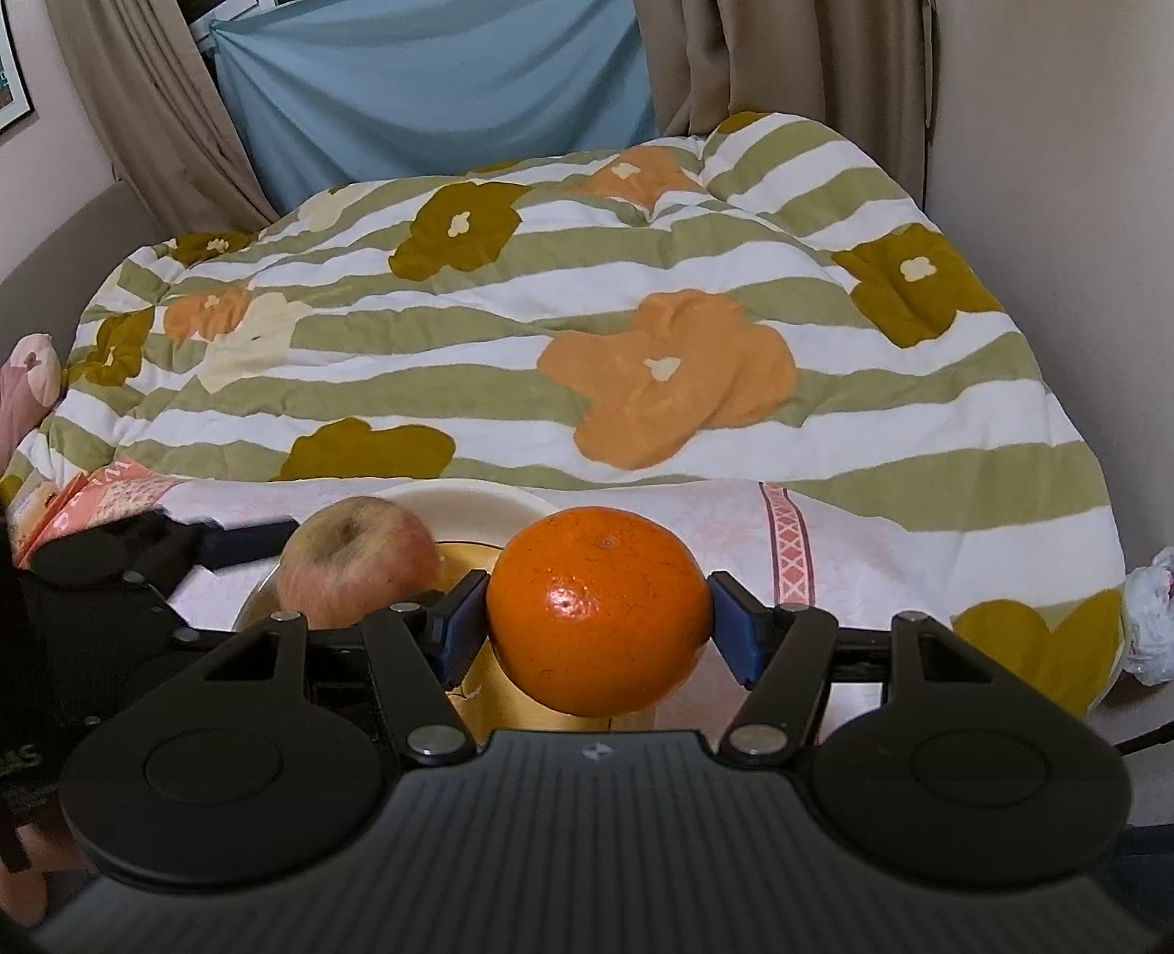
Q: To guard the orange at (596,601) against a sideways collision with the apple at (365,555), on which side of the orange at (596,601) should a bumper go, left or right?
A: left
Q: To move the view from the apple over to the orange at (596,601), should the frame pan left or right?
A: right
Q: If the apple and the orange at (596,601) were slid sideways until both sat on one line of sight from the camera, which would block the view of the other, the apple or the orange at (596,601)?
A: the orange
